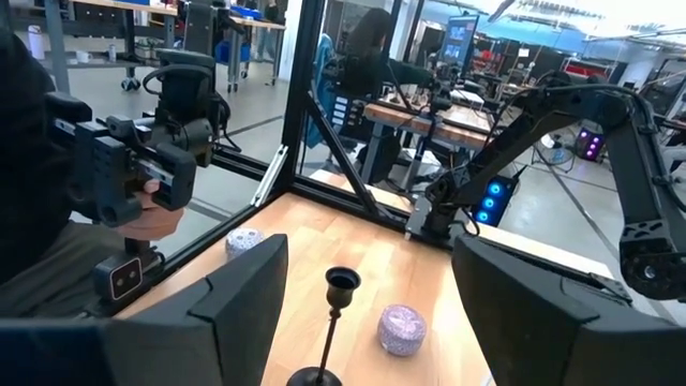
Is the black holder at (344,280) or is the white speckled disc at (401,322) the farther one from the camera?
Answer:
The white speckled disc, by depth.
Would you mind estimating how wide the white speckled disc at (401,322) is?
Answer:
It measures about 5.9 centimeters.
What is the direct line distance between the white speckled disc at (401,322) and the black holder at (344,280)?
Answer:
About 18.5 centimeters apart.
